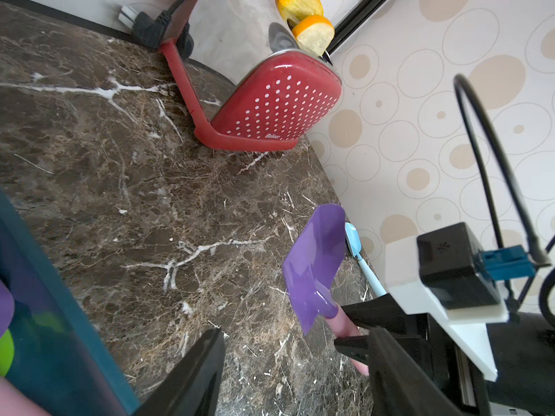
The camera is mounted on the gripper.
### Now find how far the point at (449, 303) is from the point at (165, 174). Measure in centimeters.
Around 32.7 centimeters.

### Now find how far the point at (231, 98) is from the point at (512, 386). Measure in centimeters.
Around 37.9 centimeters.

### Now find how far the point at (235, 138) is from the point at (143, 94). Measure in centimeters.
Around 13.7 centimeters.

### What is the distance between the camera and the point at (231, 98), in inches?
Around 13.0 inches.

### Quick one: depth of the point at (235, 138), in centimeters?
Around 39.2 centimeters.

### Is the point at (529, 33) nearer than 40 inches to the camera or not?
Yep.

